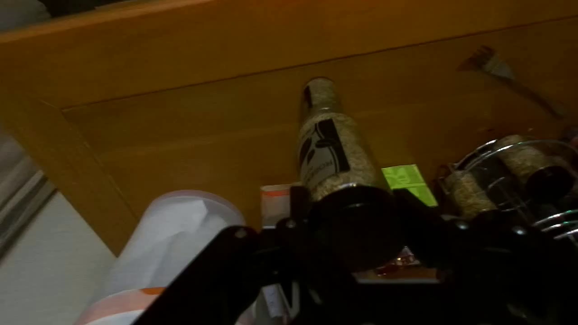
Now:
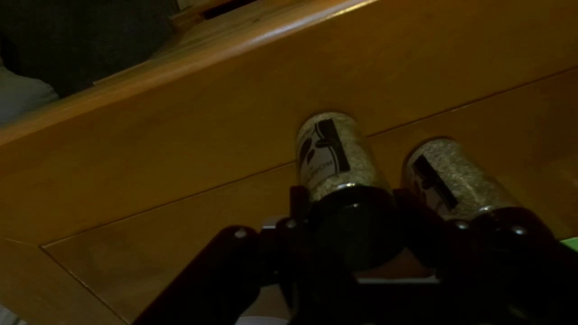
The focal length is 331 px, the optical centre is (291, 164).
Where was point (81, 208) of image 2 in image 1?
[93, 86]
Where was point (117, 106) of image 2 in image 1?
[128, 22]
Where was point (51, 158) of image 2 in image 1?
[81, 48]
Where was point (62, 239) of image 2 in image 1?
[78, 107]
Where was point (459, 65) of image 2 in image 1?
[334, 33]
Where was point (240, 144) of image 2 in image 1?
[200, 60]
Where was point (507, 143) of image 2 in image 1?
[364, 89]
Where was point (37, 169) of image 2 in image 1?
[70, 54]
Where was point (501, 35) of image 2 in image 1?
[357, 19]
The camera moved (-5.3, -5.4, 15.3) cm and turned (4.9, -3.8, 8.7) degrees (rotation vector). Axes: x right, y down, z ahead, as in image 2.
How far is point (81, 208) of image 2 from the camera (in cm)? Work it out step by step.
In image 1: (93, 86)
Lens distortion: small
Without the rotation = (93, 86) rotated by (-4.9, 3.8, -8.7) degrees = (117, 145)
Disparity in y = 145 - 208 = -63 px
Pixels from centre = 145 - 164 = -19 px
Depth = (focal length * move down - pixels from centre * move ahead) / disparity = (331 * (-5.4) - (-19) * 15.3) / (-63) = (-1787.4 - (-290.7)) / (-63) = -1496.7 / (-63) = 23.8 cm
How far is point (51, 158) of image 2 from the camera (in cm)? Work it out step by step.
In image 1: (81, 48)
Lens distortion: small
Without the rotation = (81, 48) rotated by (-4.9, 3.8, -8.7) degrees = (103, 112)
Disparity in x = 103 - 51 = 52 px
Pixels from centre = 103 - 291 = -188 px
Depth = (focal length * move right - pixels from centre * move ahead) / disparity = (331 * (-5.3) - (-188) * 15.3) / 52 = (-1754.3 - (-2876.4)) / 52 = 1122.1 / 52 = 21.6 cm
